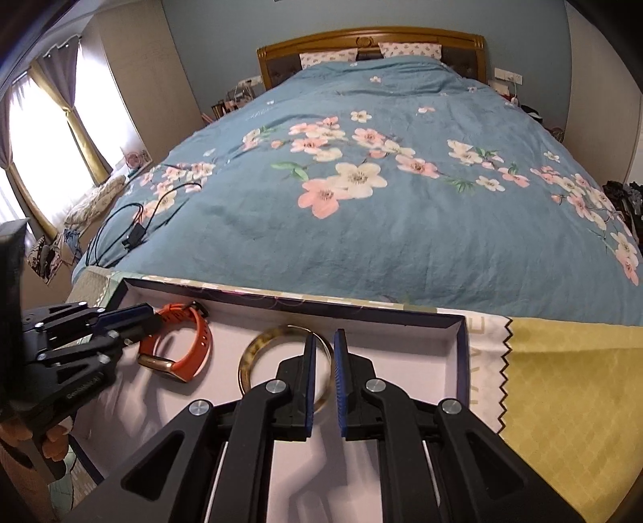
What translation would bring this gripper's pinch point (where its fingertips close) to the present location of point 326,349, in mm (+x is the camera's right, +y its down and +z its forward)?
(1, 7, 18)

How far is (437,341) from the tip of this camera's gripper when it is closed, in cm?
6.6

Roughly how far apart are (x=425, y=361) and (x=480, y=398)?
4.4 cm

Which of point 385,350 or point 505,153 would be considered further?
point 505,153

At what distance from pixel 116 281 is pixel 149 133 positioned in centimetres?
230.7

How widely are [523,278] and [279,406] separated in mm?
317

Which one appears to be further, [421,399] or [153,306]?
[153,306]

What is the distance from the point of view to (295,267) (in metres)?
0.32

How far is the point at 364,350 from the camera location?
14.5 centimetres

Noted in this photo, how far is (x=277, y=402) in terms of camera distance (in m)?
0.07

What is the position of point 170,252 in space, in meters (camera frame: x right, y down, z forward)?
(-0.260, -0.044, 0.362)

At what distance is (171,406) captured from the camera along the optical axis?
139 mm

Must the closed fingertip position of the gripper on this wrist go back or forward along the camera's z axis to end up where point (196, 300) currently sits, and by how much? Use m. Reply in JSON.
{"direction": "forward", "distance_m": 0.045}

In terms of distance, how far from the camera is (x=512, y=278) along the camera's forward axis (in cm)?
24.1

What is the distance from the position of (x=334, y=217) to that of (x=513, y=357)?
10.47 inches

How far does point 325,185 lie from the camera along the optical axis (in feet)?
1.18

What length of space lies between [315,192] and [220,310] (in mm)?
243

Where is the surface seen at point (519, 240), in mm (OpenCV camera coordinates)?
(273, -53, 261)

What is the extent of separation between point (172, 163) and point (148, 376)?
965 millimetres

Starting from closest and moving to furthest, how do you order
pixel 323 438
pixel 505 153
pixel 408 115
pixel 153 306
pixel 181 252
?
pixel 323 438
pixel 153 306
pixel 181 252
pixel 505 153
pixel 408 115

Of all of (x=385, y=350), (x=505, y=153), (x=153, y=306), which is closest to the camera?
(x=385, y=350)

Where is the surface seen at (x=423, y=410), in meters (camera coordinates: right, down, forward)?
(0.034, 0.045, 0.070)

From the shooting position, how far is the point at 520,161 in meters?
0.42

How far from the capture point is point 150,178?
744 millimetres

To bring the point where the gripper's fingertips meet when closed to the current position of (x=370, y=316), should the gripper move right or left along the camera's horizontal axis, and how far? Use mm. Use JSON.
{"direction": "right", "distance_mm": 25}

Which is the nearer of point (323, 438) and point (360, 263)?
point (323, 438)

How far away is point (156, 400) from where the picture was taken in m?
0.14
